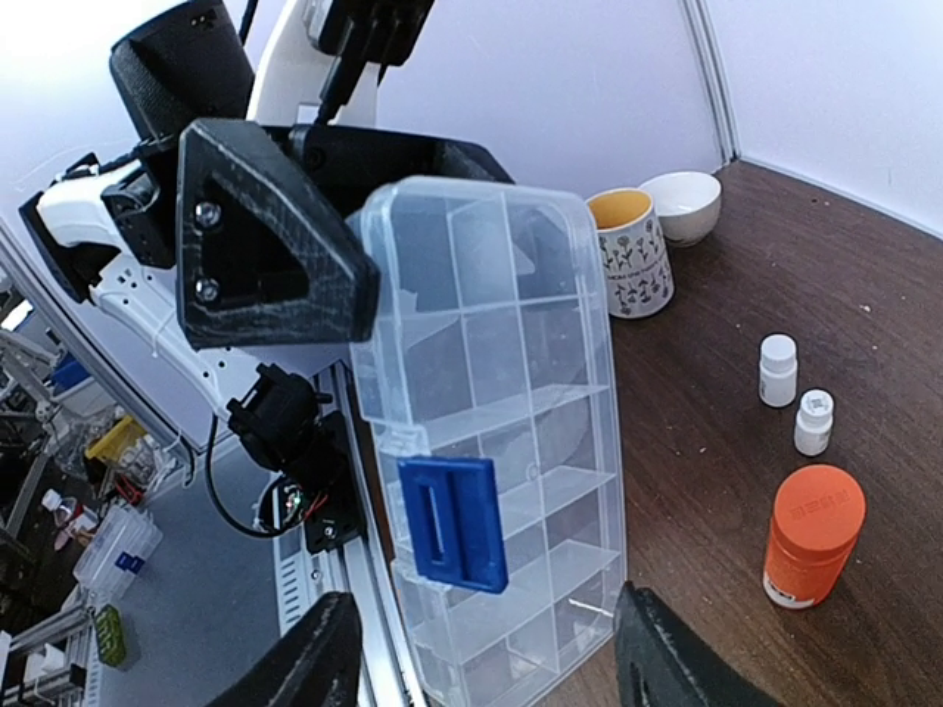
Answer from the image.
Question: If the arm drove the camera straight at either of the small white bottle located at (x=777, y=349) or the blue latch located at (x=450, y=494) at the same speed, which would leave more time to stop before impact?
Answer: The small white bottle

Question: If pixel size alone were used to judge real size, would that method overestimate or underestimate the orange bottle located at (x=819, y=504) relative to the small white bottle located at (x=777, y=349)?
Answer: Overestimate

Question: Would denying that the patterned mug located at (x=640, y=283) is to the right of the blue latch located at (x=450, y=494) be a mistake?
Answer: Yes

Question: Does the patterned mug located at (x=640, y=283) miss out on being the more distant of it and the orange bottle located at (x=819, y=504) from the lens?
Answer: No

